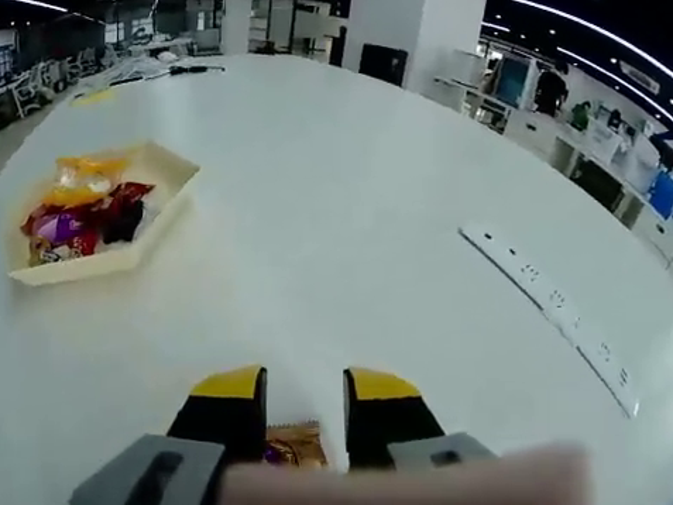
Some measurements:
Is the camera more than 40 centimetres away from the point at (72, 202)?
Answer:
no
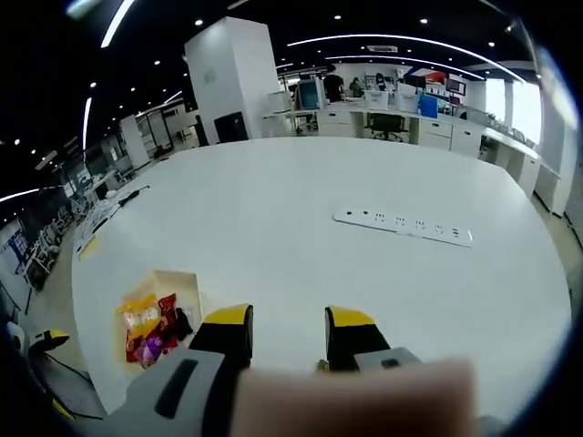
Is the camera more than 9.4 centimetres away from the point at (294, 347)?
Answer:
yes
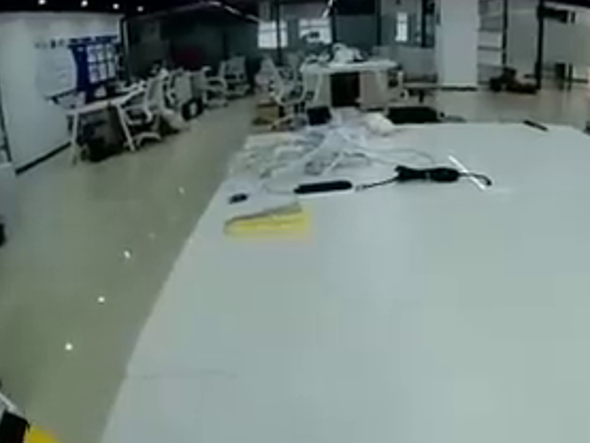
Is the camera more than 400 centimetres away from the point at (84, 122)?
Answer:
yes
